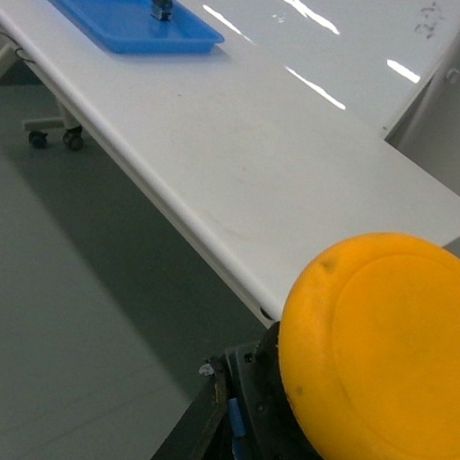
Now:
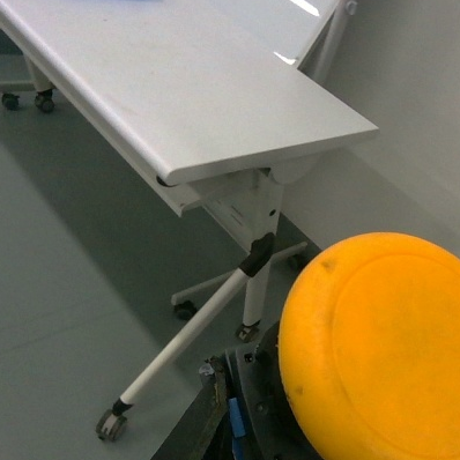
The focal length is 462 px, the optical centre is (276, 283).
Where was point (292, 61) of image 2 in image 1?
[380, 131]
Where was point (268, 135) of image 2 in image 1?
hidden
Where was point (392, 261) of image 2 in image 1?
moved
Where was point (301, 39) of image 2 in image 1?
[391, 106]
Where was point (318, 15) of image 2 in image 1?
[414, 81]
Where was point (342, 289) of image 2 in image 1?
moved
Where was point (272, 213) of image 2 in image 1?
hidden
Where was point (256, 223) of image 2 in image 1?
hidden
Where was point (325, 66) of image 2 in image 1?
[414, 134]
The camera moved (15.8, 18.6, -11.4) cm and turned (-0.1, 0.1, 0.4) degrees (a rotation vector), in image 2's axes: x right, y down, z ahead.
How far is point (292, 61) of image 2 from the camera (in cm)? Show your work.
Same point in image 1: (380, 131)
Lens distortion: small
Corrected for the turn = (380, 131) rotated by (0.1, -0.1, -0.4) degrees = (378, 129)
Parallax in x = 378 - 292 = 86 px
Pixels from centre = 378 - 276 = 102 px
Depth = (focal length · move right - pixels from centre · move ahead) / parallax = (462 · 15.8 - 102 · (-11.4)) / 86 = (7299.6 - (-1162.8)) / 86 = 8462.4 / 86 = 98.4 cm
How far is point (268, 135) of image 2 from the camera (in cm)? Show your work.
Same point in image 1: hidden, so can't triangulate
Estimated depth ≈ 73.3 cm
